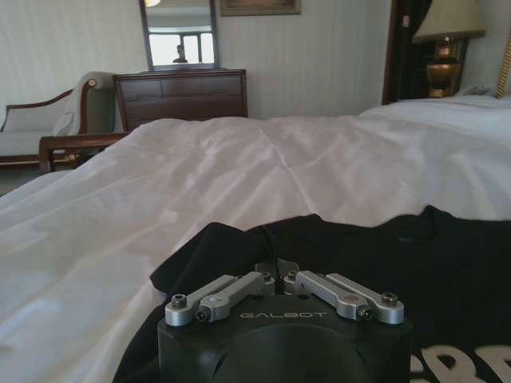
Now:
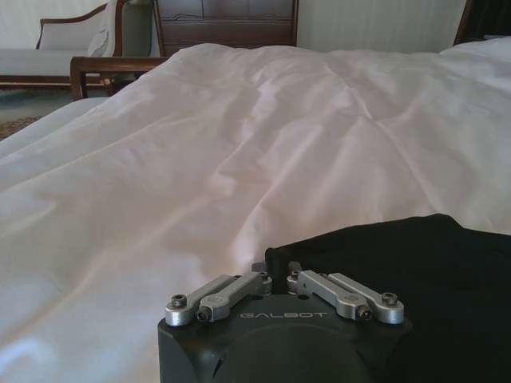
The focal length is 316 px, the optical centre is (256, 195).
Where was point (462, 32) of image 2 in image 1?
[387, 96]
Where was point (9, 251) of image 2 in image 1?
[20, 259]
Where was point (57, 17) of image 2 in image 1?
[24, 103]
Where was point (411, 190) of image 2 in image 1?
[298, 207]
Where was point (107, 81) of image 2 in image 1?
[71, 157]
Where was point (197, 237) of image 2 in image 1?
[149, 246]
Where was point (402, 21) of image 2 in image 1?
[336, 91]
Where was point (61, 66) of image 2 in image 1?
[27, 146]
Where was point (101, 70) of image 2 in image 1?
[68, 147]
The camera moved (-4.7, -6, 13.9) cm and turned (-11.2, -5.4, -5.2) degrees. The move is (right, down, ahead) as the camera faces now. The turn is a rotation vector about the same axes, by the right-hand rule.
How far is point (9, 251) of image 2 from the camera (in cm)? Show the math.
Same point in image 1: (20, 259)
Lens distortion: small
With the camera's turn undone = (20, 259) rotated by (11.2, 5.4, 5.2) degrees = (64, 176)
Disparity in y = 176 - 251 = -75 px
Pixels from centre = 176 - 195 = -19 px
Depth = (focal length * move down - pixels from centre * move ahead) / disparity = (316 * (-6) - (-19) * 13.9) / (-75) = (-1896 - (-264.1)) / (-75) = -1631.9 / (-75) = 21.8 cm
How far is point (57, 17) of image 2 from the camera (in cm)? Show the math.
Same point in image 1: (24, 103)
Lens distortion: small
With the camera's turn undone = (24, 103) rotated by (11.2, 5.4, 5.2) degrees = (62, 19)
Disparity in x = 62 - 57 = 5 px, too small to triangulate
Estimated depth ≈ 291.9 cm
